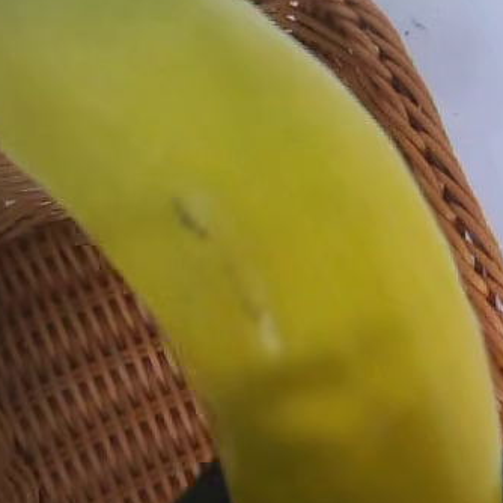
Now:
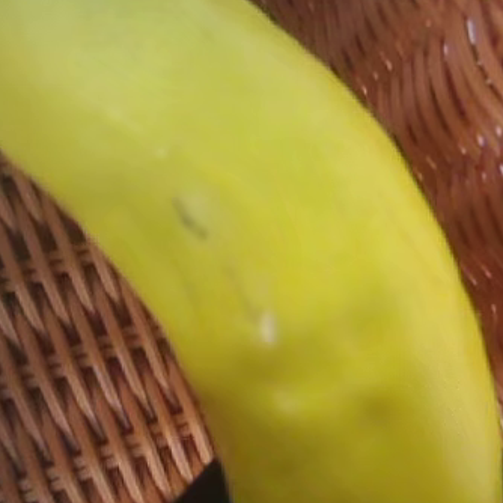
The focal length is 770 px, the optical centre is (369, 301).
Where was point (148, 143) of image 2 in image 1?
moved
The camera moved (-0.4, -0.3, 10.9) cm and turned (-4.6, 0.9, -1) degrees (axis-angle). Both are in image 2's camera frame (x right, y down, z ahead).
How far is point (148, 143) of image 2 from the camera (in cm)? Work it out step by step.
In image 1: it moved, so can't triangulate
Depth: about 8.1 cm
